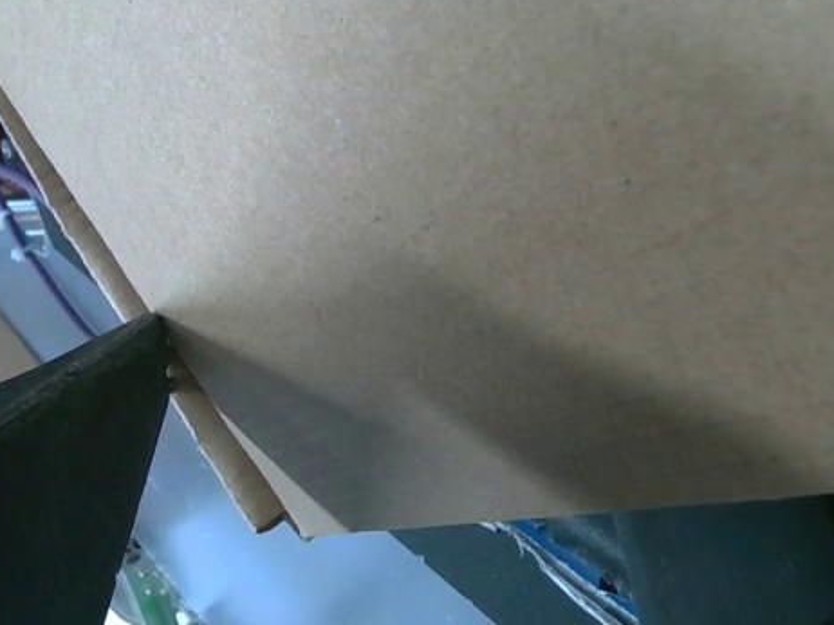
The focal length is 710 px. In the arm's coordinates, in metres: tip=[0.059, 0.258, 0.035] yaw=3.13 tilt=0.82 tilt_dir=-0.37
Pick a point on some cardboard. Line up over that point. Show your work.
Cardboard: pixel (517, 150)
Where the gripper would land: (374, 333)
Error right in the picture ≈ 0.049 m
Error up in the picture ≈ 0.071 m
Picture right, in the arm's axes = (cos(yaw), sin(yaw)) = (cos(3.13), sin(3.13)) = (-1.000, 0.012)
Picture up, in the arm's axes = (-sin(yaw), cos(yaw)) = (-0.012, -1.000)
Move = error right × picture right + error up × picture up = 0.049 × (-1.000, 0.012) + 0.071 × (-0.012, -1.000) = (-0.050, -0.070) m
New position = tip + move = (0.059, 0.258) + (-0.050, -0.070) = (0.009, 0.188) m
Distance to move = √((-0.050)² + (-0.070)²) = 0.086 m
Lined up to begin with (within 0.02 m)? 0.086 ≥ 0.02, so no
